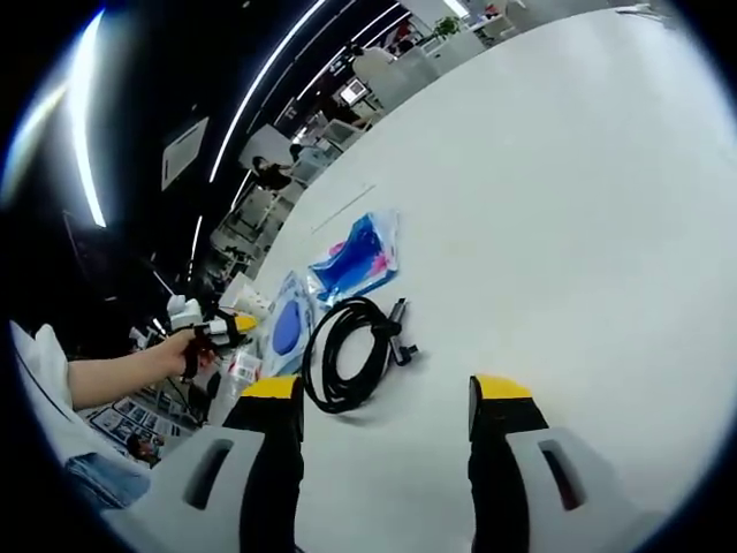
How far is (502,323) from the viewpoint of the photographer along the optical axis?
0.445 feet

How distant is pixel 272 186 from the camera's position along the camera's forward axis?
348.4 centimetres

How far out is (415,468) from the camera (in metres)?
0.116

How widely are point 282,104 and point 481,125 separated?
6012mm

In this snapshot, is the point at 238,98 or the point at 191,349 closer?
the point at 191,349

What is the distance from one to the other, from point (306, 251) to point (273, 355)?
0.259 meters

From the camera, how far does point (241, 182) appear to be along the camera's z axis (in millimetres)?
4714

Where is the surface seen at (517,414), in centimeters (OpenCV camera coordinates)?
(5.0, 5.2, 6.6)

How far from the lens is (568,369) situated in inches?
3.52

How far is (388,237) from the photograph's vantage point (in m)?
0.270

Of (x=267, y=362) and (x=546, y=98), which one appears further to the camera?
(x=267, y=362)

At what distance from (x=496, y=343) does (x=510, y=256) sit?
0.064 m

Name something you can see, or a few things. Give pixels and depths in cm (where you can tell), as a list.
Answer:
- white table [553,206]: 14.4 cm
- coiled black cable [351,351]

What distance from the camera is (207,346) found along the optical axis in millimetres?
348

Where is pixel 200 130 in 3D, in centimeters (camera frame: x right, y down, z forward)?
(-274.0, -213.3, 249.4)

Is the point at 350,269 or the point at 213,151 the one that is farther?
the point at 213,151

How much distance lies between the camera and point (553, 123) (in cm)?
17.5

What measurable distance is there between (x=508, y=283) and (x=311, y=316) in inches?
10.21
